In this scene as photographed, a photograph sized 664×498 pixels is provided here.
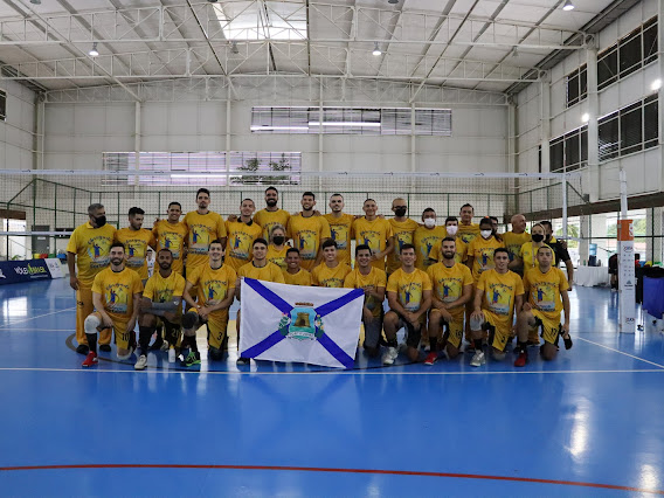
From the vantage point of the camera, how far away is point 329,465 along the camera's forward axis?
10.8 feet

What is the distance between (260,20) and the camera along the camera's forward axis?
20972 millimetres

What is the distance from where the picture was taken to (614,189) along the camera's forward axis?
19746 mm

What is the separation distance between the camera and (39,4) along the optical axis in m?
17.7

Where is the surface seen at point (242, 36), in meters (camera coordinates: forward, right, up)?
(22.68, -4.02, 9.53)

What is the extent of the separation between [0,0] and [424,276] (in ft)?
66.5

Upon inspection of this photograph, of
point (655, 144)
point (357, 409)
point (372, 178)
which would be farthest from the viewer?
point (372, 178)

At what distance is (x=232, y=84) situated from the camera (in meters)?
26.2

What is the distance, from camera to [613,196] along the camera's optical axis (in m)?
19.8

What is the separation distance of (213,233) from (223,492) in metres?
4.46

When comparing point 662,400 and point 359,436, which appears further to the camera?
point 662,400

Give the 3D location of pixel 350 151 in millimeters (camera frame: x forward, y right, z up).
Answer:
(26651, 946, 5139)

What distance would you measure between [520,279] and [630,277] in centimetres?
299

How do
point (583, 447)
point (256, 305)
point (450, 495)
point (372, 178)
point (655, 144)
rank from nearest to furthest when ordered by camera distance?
1. point (450, 495)
2. point (583, 447)
3. point (256, 305)
4. point (655, 144)
5. point (372, 178)

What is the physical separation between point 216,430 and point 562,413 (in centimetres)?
289

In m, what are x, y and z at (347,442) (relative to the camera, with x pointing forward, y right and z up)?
(3.67, 0.11, -1.40)

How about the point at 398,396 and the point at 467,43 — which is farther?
the point at 467,43

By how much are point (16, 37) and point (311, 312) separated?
22825mm

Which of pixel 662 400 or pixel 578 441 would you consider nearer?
pixel 578 441

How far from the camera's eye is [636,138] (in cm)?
1837

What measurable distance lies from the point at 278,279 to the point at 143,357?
1.80 m

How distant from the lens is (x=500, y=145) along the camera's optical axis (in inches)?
1089

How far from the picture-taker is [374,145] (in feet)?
88.0
